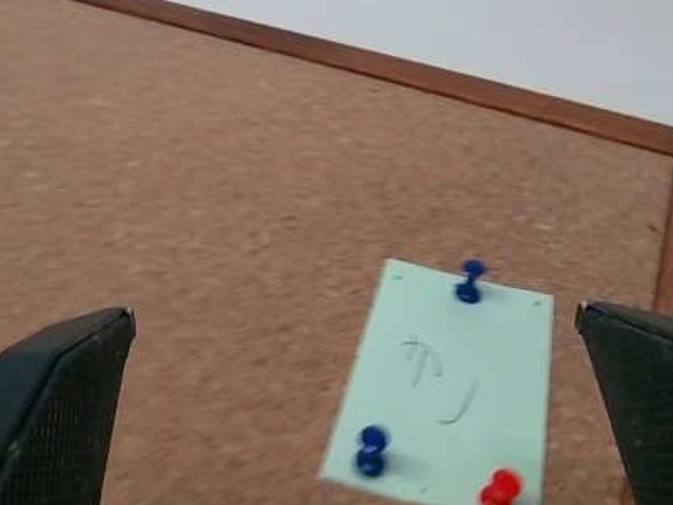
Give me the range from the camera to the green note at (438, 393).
0.175 metres from the camera.
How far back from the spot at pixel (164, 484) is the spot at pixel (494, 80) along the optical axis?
Roughly 0.165 metres farther from the camera.
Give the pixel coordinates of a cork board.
(103, 250)
